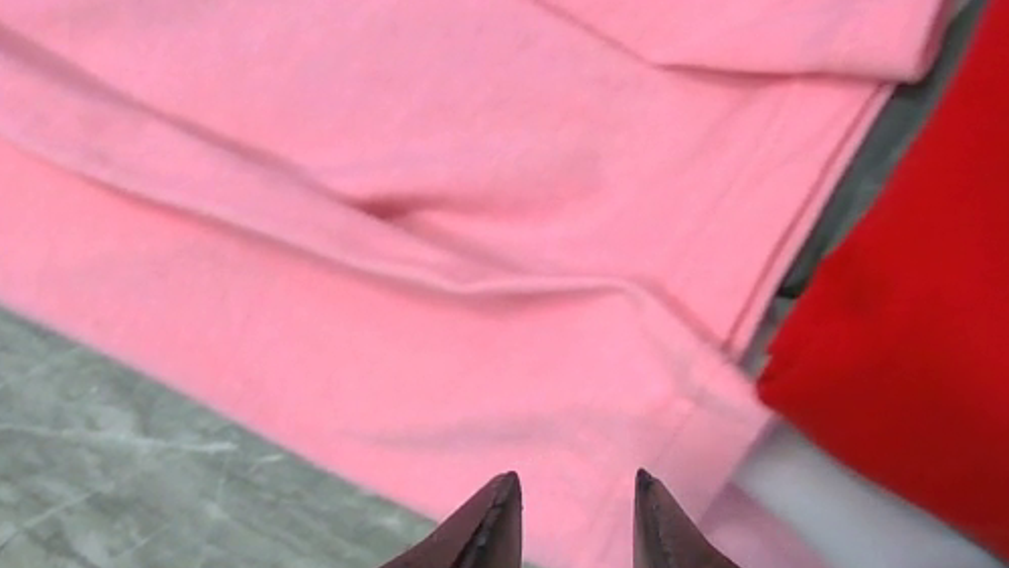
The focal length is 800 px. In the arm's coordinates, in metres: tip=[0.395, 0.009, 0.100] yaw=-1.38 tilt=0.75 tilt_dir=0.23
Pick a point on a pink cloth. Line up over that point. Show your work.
Pink cloth: pixel (445, 197)
Going straight down, the gripper lands at: (596, 433)
Gap right in the image ≈ -0.044 m
Gap up in the image ≈ 0.066 m
Image right, in the arm's axes = (cos(yaw), sin(yaw)) = (cos(-1.38), sin(-1.38)) = (0.190, -0.982)
Image up, in the arm's axes = (-sin(yaw), cos(yaw)) = (0.982, 0.190)
Move = gap right × image right + gap up × image up = -0.044 × (0.190, -0.982) + 0.066 × (0.982, 0.190) = (0.056, 0.056) m
Goal = tip + move = (0.395, 0.009) + (0.056, 0.056) = (0.451, 0.065) m
Distance to move = √(0.056² + 0.056²) = 0.079 m
Lined up before moving (within 0.02 m)? 0.079 ≥ 0.02, so no
